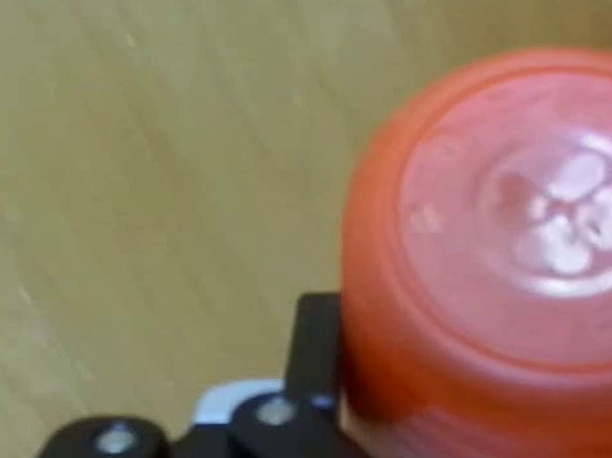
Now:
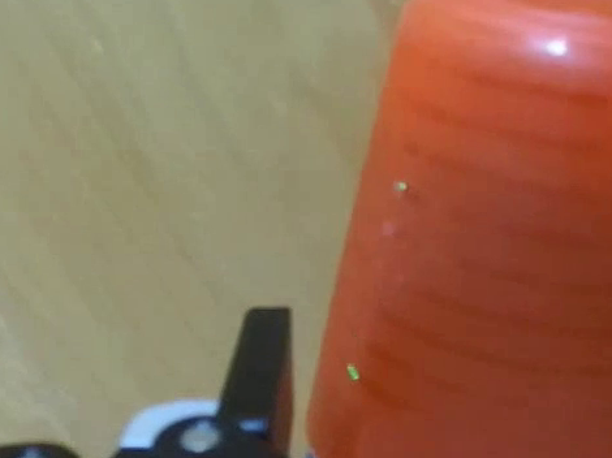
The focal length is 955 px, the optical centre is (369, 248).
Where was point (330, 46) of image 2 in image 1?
[346, 45]
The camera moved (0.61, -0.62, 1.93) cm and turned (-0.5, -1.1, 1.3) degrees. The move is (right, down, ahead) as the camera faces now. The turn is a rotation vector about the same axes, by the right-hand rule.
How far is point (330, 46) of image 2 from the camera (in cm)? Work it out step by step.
Match in image 1: (346, 45)
Lens distortion: small
Corrected for the turn = (346, 45) rotated by (0.5, 1.1, -1.3) degrees = (360, 37)
Disparity in x = 360 - 330 = 30 px
Pixels from centre = 360 - 369 = -9 px
Depth = (focal length * move right - pixels from centre * move ahead) / disparity = (955 * 0.61 - (-9) * 1.93) / 30 = (582.55 - (-17.37)) / 30 = 599.92 / 30 = 20.0 cm
